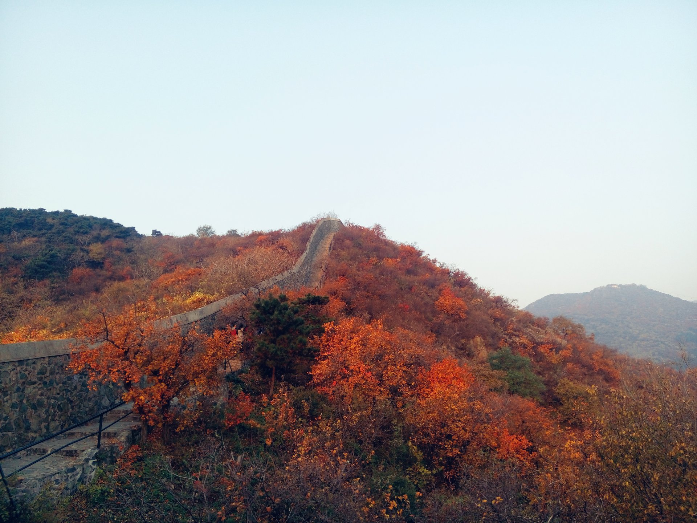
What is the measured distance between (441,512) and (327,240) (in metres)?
25.2

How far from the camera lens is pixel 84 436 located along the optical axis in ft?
28.5

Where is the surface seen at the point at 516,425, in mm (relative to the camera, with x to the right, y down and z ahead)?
(5813, 5675, 14312)

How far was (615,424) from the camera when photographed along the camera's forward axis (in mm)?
7750

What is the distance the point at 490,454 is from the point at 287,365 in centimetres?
670

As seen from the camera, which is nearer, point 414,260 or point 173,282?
point 173,282

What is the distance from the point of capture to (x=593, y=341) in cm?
3167

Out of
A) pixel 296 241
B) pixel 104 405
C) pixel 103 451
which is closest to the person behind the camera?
pixel 103 451

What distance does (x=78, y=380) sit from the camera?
9852 mm

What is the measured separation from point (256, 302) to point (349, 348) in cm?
345

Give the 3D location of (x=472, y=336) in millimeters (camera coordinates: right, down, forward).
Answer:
(7278, 4435, 24391)

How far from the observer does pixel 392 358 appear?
47.0 feet

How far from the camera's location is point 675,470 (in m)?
6.27

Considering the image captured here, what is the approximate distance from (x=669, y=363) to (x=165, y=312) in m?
15.5

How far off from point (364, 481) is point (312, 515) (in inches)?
110

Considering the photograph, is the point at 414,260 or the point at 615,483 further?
the point at 414,260

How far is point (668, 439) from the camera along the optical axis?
675 cm

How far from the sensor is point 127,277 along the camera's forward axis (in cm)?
2511

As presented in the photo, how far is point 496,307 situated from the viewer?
30.8m

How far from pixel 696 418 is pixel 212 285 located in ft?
57.1

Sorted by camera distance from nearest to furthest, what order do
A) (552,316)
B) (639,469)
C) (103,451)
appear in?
(639,469) < (103,451) < (552,316)

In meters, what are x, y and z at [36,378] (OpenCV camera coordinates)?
(-6.76, 2.53, 8.97)

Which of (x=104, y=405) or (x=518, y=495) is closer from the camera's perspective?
(x=518, y=495)
